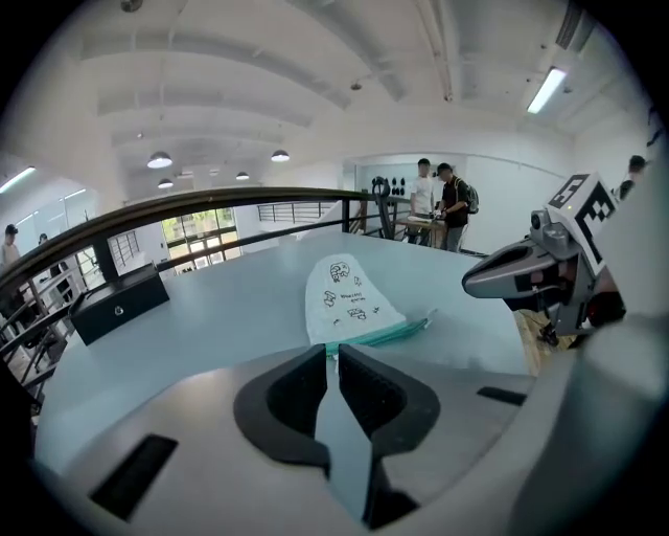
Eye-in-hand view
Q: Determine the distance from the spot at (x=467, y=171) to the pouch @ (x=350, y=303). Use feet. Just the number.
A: 14.9
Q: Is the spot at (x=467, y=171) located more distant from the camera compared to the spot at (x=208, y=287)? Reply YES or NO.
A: YES
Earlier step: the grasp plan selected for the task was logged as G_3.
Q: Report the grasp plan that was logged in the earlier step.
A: G_3
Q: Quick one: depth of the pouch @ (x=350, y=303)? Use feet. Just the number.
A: 0.8
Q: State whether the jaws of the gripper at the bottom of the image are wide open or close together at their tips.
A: The tips of the jaws are close together.
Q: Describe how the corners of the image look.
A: Dark, with black vignetting
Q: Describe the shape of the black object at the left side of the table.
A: It is a rectangular box shape.
